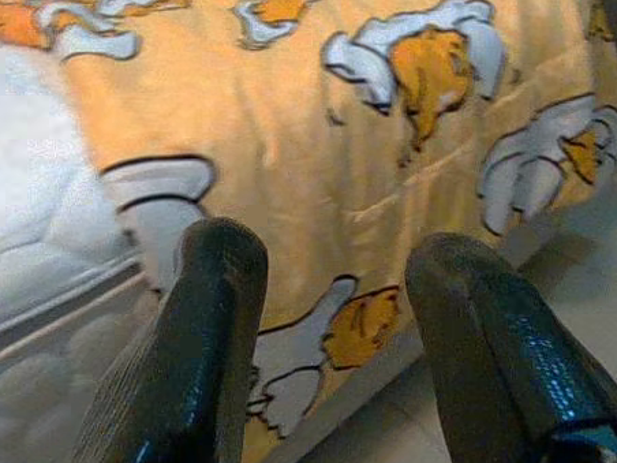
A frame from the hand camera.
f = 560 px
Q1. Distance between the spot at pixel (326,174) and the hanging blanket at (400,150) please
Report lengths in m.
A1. 0.117 meters

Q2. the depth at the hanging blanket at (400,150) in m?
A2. 0.670 meters

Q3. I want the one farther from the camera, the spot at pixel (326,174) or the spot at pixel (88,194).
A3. the spot at pixel (326,174)

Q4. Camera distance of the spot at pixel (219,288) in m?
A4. 0.076 meters

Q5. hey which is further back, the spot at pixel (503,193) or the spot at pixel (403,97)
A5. the spot at pixel (503,193)

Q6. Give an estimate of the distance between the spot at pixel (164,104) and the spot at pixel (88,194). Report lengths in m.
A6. 0.125 meters

